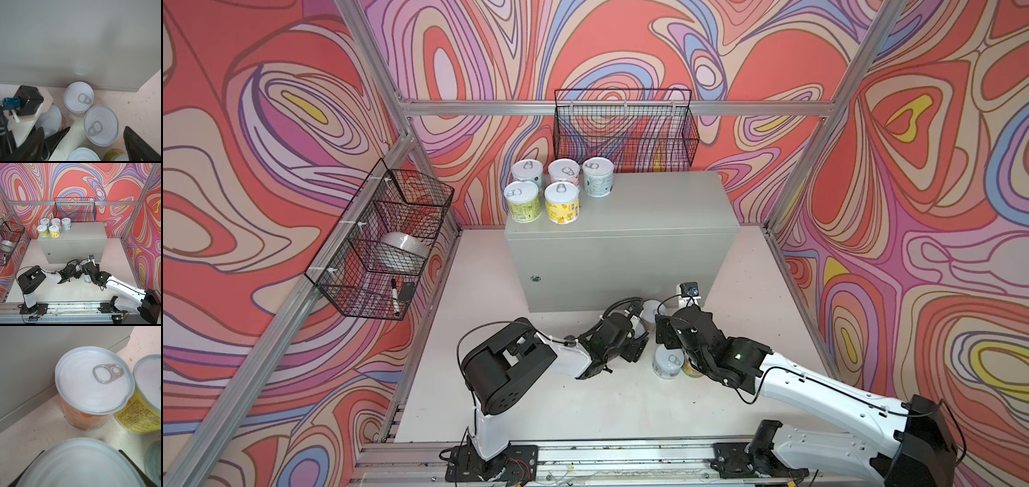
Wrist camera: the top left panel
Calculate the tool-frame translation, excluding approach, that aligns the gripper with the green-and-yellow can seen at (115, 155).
6.3 centimetres to the right / 10.8 centimetres down

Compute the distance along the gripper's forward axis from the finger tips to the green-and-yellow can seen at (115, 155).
3.0 centimetres

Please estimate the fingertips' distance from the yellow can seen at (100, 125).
11.3 centimetres

